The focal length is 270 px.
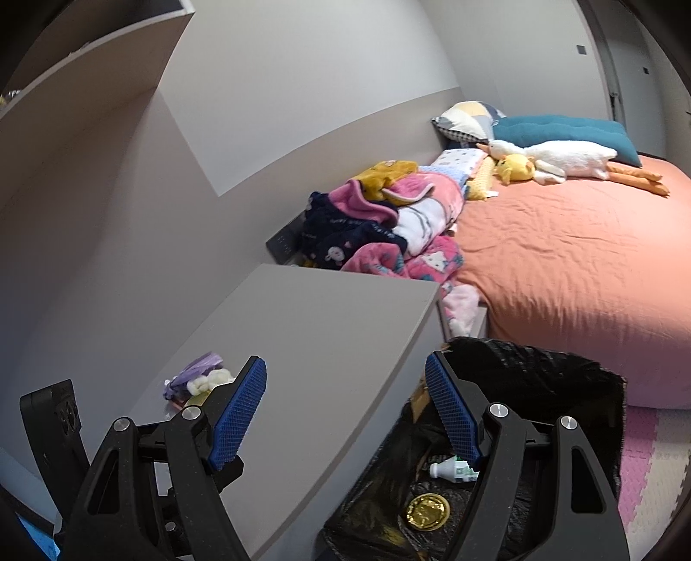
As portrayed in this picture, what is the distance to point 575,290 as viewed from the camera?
1.755 ft

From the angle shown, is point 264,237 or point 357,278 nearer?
point 357,278

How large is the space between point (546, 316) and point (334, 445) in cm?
65.2

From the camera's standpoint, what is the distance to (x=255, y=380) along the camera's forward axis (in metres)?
0.104

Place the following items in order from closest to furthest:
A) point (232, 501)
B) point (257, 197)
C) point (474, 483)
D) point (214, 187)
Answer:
point (232, 501) → point (474, 483) → point (214, 187) → point (257, 197)

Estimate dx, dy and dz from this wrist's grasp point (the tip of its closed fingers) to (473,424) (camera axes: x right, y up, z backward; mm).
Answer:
(39, -6, 60)

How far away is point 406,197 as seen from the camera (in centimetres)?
76.3

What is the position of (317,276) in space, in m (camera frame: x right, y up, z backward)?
(-0.059, 0.028, -0.527)

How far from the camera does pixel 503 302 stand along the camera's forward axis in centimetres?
65.1

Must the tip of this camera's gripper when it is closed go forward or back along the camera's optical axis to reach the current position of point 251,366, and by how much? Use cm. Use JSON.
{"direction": "back", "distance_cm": 2.4}

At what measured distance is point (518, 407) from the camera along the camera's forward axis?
0.351m

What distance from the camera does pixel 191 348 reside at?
52.4 cm

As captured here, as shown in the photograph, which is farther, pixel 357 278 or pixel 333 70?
pixel 333 70

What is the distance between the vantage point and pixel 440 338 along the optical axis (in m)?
0.411

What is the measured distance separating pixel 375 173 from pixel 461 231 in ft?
1.273

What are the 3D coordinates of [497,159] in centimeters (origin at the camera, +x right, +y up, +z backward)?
(85.4, 74.1, -119.4)

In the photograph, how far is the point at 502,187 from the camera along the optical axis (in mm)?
1046

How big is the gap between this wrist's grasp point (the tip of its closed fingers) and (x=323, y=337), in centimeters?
26.5

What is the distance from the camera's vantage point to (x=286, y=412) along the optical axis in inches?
12.17

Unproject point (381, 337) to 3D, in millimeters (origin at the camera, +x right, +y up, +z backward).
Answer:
(45, -62, -345)

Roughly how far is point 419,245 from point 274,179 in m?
0.451

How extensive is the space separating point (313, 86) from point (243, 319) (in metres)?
0.795

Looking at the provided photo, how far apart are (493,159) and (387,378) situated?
1.495 meters

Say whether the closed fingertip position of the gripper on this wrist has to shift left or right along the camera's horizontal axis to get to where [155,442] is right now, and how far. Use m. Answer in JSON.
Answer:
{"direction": "left", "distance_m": 0.065}

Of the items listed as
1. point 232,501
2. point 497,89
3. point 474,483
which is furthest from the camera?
point 497,89

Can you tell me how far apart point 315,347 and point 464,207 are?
3.185 ft

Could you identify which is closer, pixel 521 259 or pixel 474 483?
pixel 474 483
